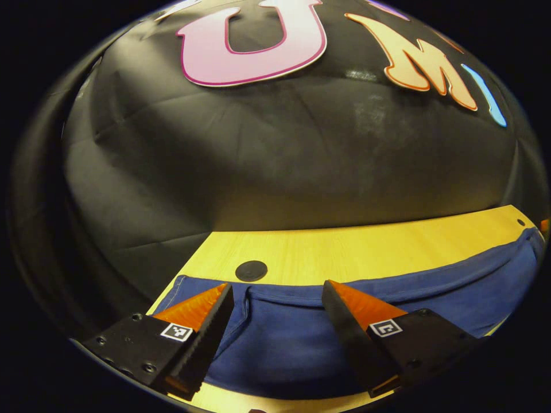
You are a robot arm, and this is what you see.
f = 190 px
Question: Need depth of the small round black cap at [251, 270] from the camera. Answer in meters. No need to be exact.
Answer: About 0.29 meters

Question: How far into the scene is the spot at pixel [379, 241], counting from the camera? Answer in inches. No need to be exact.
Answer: About 12 inches

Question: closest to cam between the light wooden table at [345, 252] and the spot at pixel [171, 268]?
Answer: The light wooden table at [345, 252]

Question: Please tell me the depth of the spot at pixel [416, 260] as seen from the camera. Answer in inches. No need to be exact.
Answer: About 9 inches

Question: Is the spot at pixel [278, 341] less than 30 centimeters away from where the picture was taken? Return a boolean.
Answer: True

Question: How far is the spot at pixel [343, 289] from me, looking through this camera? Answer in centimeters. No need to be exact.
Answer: About 12 centimeters

